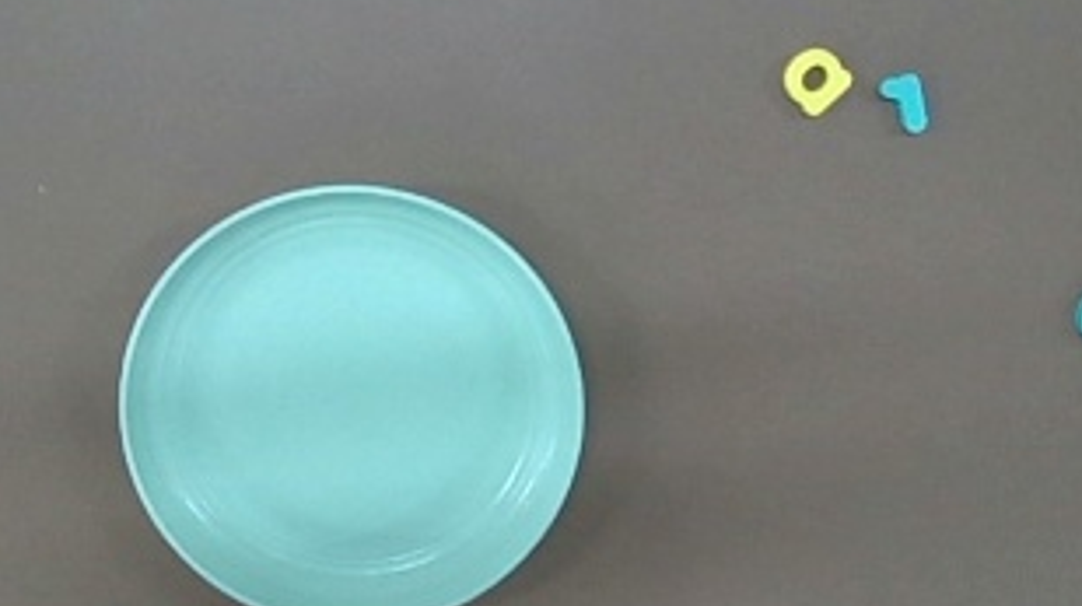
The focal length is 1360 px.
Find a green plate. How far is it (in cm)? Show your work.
Position in the image: (355, 387)
Endpoints: (120, 408), (583, 408)
Apparent span = 583 − 120 = 463 px
Real span ≈ 19.7 cm
Distance = focal length × real span ÷ apparent span = 1360 × 19.7 ÷ 463 = 57.9 cm
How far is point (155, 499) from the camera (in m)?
0.588
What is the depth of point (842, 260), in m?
0.594
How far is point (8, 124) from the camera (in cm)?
57.5
